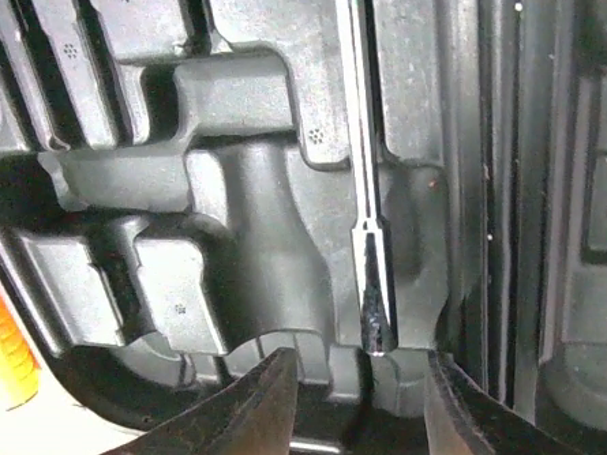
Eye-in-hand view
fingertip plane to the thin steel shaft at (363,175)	1.4 cm
